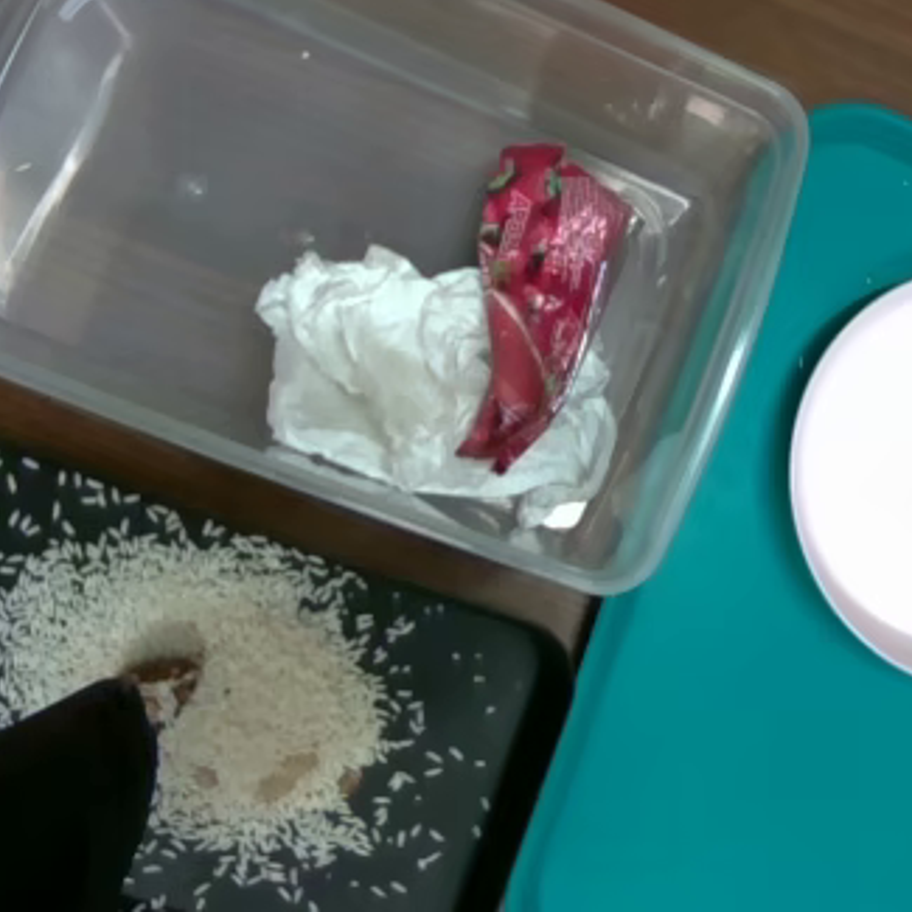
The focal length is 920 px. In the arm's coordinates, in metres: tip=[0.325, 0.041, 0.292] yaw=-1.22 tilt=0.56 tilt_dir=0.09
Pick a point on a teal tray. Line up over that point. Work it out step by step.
Teal tray: pixel (778, 781)
Going straight down, the gripper lands at: (483, 559)
Error right in the image ≈ 0.133 m
Error up in the image ≈ -0.102 m
Image right, in the arm's axes = (cos(yaw), sin(yaw)) = (cos(-1.22), sin(-1.22)) = (0.344, -0.939)
Image up, in the arm's axes = (-sin(yaw), cos(yaw)) = (0.939, 0.344)
Move = error right × image right + error up × image up = 0.133 × (0.344, -0.939) + (-0.102) × (0.939, 0.344) = (-0.050, -0.160) m
Goal = tip + move = (0.325, 0.041) + (-0.050, -0.160) = (0.275, -0.119) m
Distance to move = √((-0.050)² + (-0.160)²) = 0.168 m
Lined up to begin with (within 0.02 m)? 0.168 ≥ 0.02, so no
